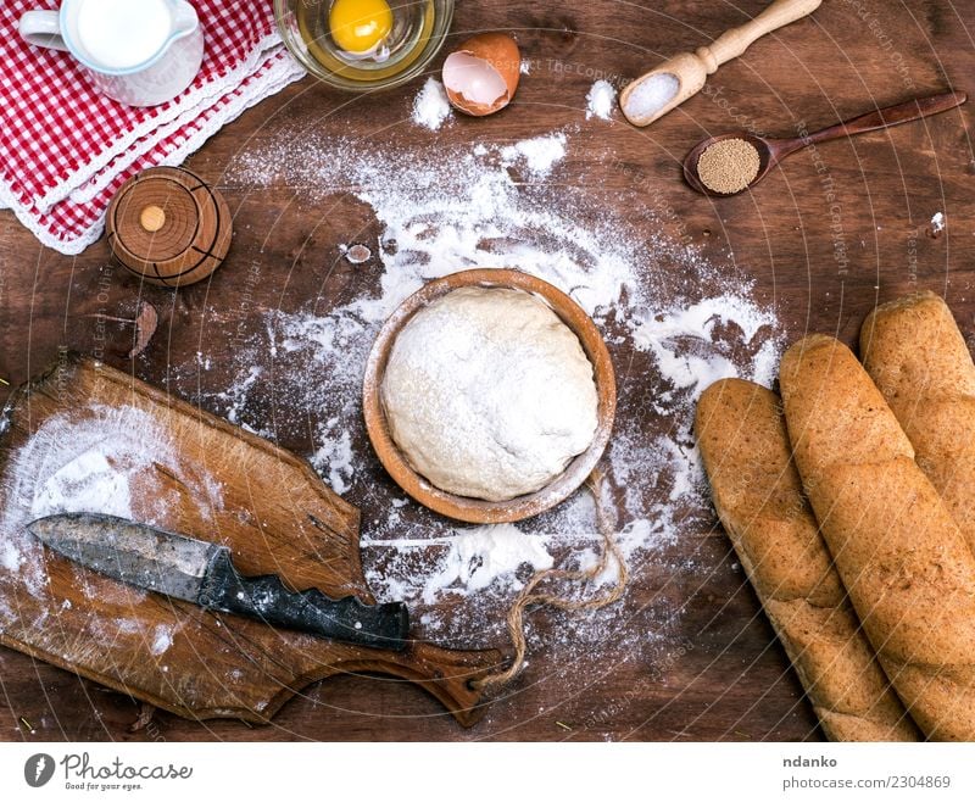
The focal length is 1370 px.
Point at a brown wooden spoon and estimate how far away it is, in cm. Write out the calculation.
Position in the image: (823, 135)
Edges: (684, 174), (967, 96)
Apparent size = √((967 - 684)² + (174 - 96)²) = 294 px
Real size ≈ 21.2 cm
Distance = focal length × real size / apparent size = 1370 × 21.2 / 294 = 98.8 cm
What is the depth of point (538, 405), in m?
0.906
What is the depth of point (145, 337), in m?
0.971
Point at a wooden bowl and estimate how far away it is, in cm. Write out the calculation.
Position in the image: (467, 503)
Edges: (413, 496), (572, 301)
Apparent size = √((572 - 413)² + (496 - 301)²) = 252 px
Real size ≈ 17.2 cm
Distance = focal length × real size / apparent size = 1370 × 17.2 / 252 = 93.5 cm
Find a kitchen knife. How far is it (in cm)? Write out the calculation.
Position in the image: (213, 578)
Edges: (31, 523), (404, 636)
Apparent size = √((404 - 31)² + (636 - 523)²) = 390 px
Real size ≈ 26.3 cm
Distance = focal length × real size / apparent size = 1370 × 26.3 / 390 = 92.4 cm
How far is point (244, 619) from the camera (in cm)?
94.1
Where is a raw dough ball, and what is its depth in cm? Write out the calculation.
Position in the image: (489, 394)
Edges: (408, 323), (569, 460)
Apparent size = √((569 - 408)² + (460 - 323)²) = 211 px
Real size ≈ 14.2 cm
Distance = focal length × real size / apparent size = 1370 × 14.2 / 211 = 92.2 cm
